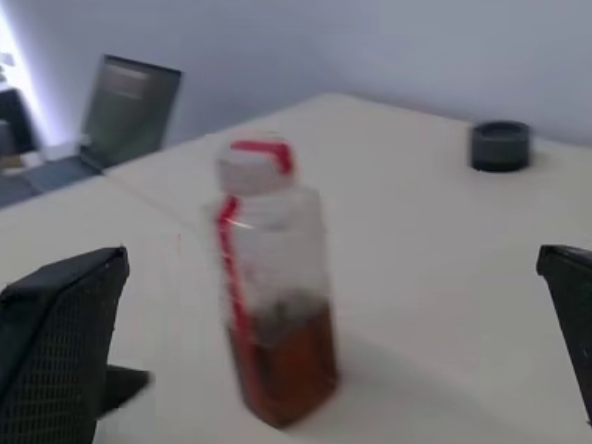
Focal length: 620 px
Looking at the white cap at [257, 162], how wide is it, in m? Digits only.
0.038
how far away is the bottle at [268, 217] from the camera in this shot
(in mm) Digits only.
299
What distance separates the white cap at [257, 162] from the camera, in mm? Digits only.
296
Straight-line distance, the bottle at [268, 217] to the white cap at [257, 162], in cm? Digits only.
2.7
